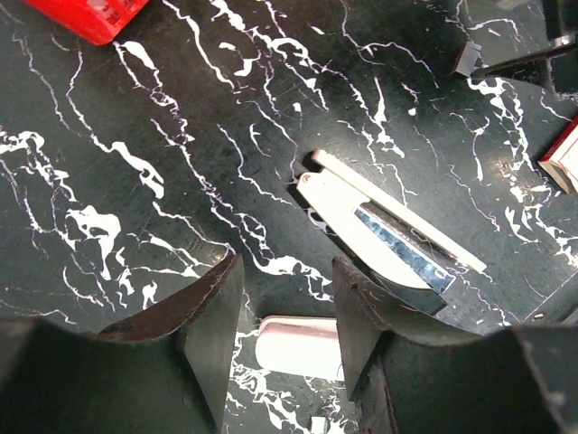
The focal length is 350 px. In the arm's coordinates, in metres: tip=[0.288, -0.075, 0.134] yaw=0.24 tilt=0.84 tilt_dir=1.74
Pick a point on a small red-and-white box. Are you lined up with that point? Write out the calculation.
Small red-and-white box: at (561, 160)
Where the gripper would land if it went straight down: (275, 240)
Gap right in the picture: about 0.225 m
Gap up in the picture: about 0.065 m
Picture right, in the arm's axes = (cos(yaw), sin(yaw)) = (cos(0.24), sin(0.24)) = (0.971, 0.238)
Picture up, in the arm's axes = (-sin(yaw), cos(yaw)) = (-0.238, 0.971)
Move = gap right * picture right + gap up * picture up = 0.225 * (0.971, 0.238) + 0.065 * (-0.238, 0.971) = (0.203, 0.117) m
Target = tip + move = (0.288, -0.075) + (0.203, 0.117) = (0.491, 0.042) m
Distance to move = sqrt(0.203^2 + 0.117^2) = 0.234 m
Lined up (within 0.02 m)? 0.234 >= 0.02, so no
